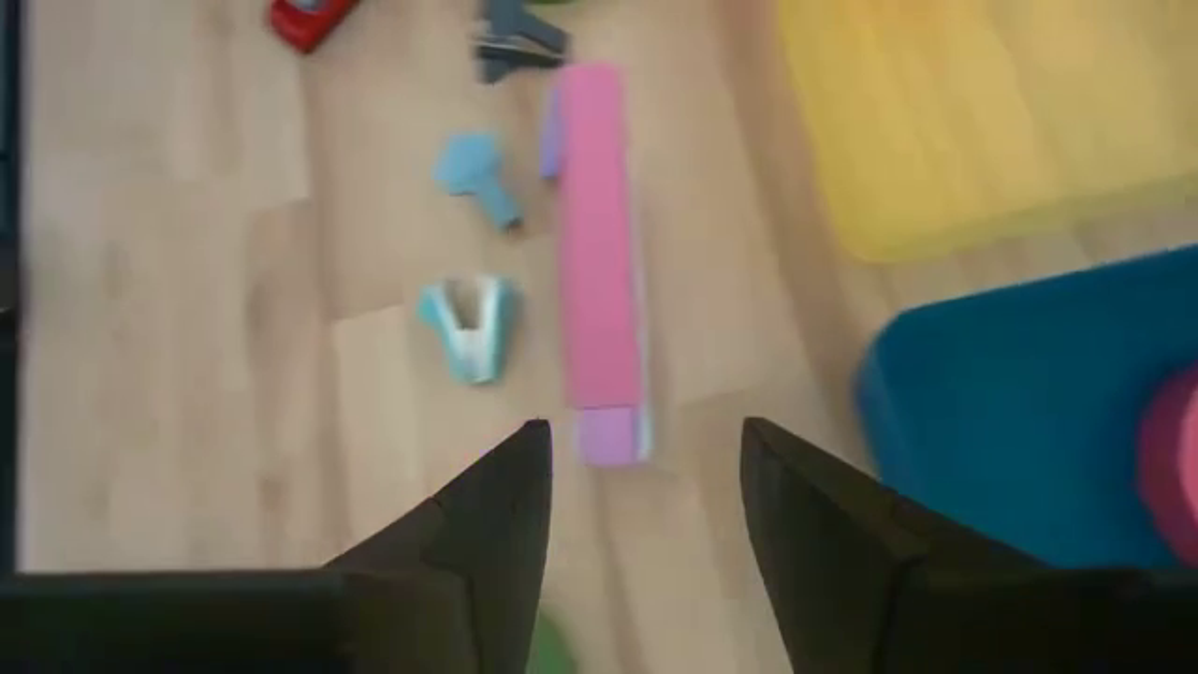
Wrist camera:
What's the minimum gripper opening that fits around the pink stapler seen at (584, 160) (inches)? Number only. 1.3
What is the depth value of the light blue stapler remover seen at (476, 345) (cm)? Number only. 31.0
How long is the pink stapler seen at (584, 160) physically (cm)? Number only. 17.2
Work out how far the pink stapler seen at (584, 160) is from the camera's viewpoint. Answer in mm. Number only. 254
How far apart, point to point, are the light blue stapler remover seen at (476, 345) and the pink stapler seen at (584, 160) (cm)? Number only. 11.1
